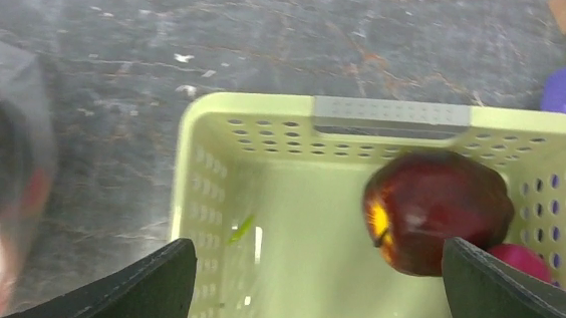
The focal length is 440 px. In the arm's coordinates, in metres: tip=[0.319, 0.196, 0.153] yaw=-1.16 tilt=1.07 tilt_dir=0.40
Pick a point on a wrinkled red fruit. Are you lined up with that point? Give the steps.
Wrinkled red fruit: at (436, 198)
Where the gripper would land if lowered vertically: (318, 260)
Offset right in the picture: about 0.059 m
Offset up in the picture: about 0.029 m
Picture right, in the arm's axes = (cos(yaw), sin(yaw)) = (cos(-1.16), sin(-1.16)) = (0.399, -0.917)
Picture up, in the arm's axes = (-sin(yaw), cos(yaw)) = (0.917, 0.399)
Move = offset right * picture right + offset up * picture up = 0.059 * (0.399, -0.917) + 0.029 * (0.917, 0.399) = (0.050, -0.043) m
Target = tip + move = (0.319, 0.196) + (0.050, -0.043) = (0.369, 0.153) m
Distance to move = sqrt(0.050^2 + (-0.043)^2) = 0.066 m
Lined up (within 0.02 m)? 0.066 >= 0.02, so no
